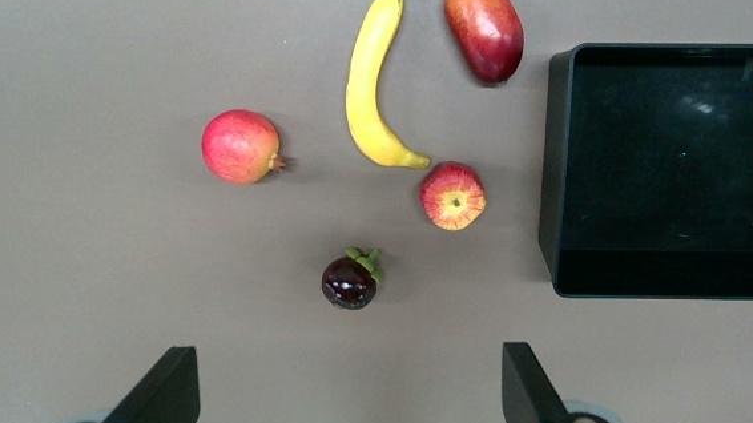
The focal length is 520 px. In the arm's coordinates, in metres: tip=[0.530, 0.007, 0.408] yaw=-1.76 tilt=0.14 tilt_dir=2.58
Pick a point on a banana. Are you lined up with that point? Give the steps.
Banana: pixel (371, 84)
Spot straight below the gripper: (395, 138)
Error right in the picture ~ -0.023 m
Error up in the picture ~ 0.059 m
Picture right, in the arm's axes = (cos(yaw), sin(yaw)) = (cos(-1.76), sin(-1.76)) = (-0.188, -0.982)
Picture up, in the arm's axes = (-sin(yaw), cos(yaw)) = (0.982, -0.188)
Move = error right * picture right + error up * picture up = -0.023 * (-0.188, -0.982) + 0.059 * (0.982, -0.188) = (0.062, 0.011) m
Goal = tip + move = (0.530, 0.007) + (0.062, 0.011) = (0.592, 0.018) m
Length of the move = sqrt(0.062**2 + 0.011**2) = 0.063 m
Lined up (within 0.02 m)? 0.063 >= 0.02, so no
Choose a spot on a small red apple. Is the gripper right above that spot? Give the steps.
Small red apple: pixel (452, 196)
Spot straight below the gripper: (395, 138)
Error right in the picture ~ 0.058 m
Error up in the picture ~ -0.053 m
Picture right, in the arm's axes = (cos(yaw), sin(yaw)) = (cos(-1.76), sin(-1.76)) = (-0.188, -0.982)
Picture up, in the arm's axes = (-sin(yaw), cos(yaw)) = (0.982, -0.188)
Move = error right * picture right + error up * picture up = 0.058 * (-0.188, -0.982) + (-0.053) * (0.982, -0.188) = (-0.063, -0.047) m
Goal = tip + move = (0.530, 0.007) + (-0.063, -0.047) = (0.467, -0.040) m
Length of the move = sqrt((-0.063)**2 + (-0.047)**2) = 0.079 m
Lined up (within 0.02 m)? 0.079 >= 0.02, so no
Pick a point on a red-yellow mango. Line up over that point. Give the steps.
Red-yellow mango: pixel (483, 19)
Spot straight below the gripper: (395, 138)
Error right in the picture ~ 0.086 m
Error up in the picture ~ 0.119 m
Picture right, in the arm's axes = (cos(yaw), sin(yaw)) = (cos(-1.76), sin(-1.76)) = (-0.188, -0.982)
Picture up, in the arm's axes = (-sin(yaw), cos(yaw)) = (0.982, -0.188)
Move = error right * picture right + error up * picture up = 0.086 * (-0.188, -0.982) + 0.119 * (0.982, -0.188) = (0.101, -0.107) m
Goal = tip + move = (0.530, 0.007) + (0.101, -0.107) = (0.631, -0.100) m
Length of the move = sqrt(0.101**2 + (-0.107)**2) = 0.147 m
Lined up already (within 0.02 m)? 0.147 >= 0.02, so no
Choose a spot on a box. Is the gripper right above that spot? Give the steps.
Box: pixel (562, 168)
Spot straight below the gripper: (395, 138)
Error right in the picture ~ 0.157 m
Error up in the picture ~ -0.018 m
Picture right, in the arm's axes = (cos(yaw), sin(yaw)) = (cos(-1.76), sin(-1.76)) = (-0.188, -0.982)
Picture up, in the arm's axes = (-sin(yaw), cos(yaw)) = (0.982, -0.188)
Move = error right * picture right + error up * picture up = 0.157 * (-0.188, -0.982) + (-0.018) * (0.982, -0.188) = (-0.047, -0.151) m
Goal = tip + move = (0.530, 0.007) + (-0.047, -0.151) = (0.483, -0.144) m
Length of the move = sqrt((-0.047)**2 + (-0.151)**2) = 0.158 m
Lined up (within 0.02 m)? 0.158 >= 0.02, so no
